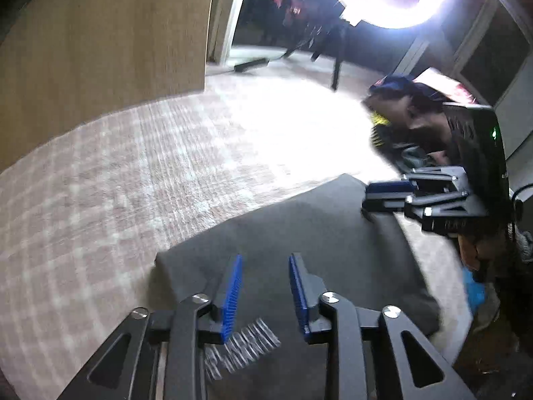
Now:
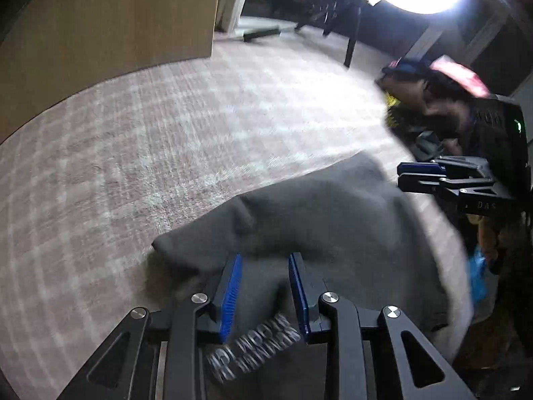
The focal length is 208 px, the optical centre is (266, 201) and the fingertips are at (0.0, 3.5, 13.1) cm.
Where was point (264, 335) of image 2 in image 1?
[248, 340]
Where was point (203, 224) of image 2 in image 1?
[198, 243]
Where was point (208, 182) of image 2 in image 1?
[201, 209]
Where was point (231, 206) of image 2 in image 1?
[222, 227]
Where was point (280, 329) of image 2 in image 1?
[263, 336]
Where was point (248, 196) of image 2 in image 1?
[237, 219]
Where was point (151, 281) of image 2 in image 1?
[153, 295]
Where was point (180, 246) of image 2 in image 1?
[179, 261]
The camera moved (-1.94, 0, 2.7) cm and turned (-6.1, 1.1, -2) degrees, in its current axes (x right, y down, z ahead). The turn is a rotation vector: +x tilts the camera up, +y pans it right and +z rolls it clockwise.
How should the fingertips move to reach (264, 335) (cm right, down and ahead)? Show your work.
In image 1: (248, 340)
Lens distortion: too large to triangulate
Estimated depth ≈ 11.2 cm
Right of the camera ≈ -0.2 cm
Down from the camera ≈ 8.5 cm
Offset = (right, down, depth) − fingertips = (-0.2, 8.5, 11.2) − (0.0, 3.5, 13.1) = (-0.2, 5.0, -1.9) cm
Is that point where the fingertips would close? no
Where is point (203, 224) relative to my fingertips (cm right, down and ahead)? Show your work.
In image 1: (198, 243)
Lens distortion: too large to triangulate
Estimated depth ≈ 14.3 cm
Right of the camera ≈ -4.5 cm
Down from the camera ≈ 1.6 cm
Offset = (right, down, depth) − fingertips = (-4.5, 1.6, 14.3) − (0.0, 3.5, 13.1) = (-4.5, -1.9, 1.2) cm
Is that point where the fingertips would close? no
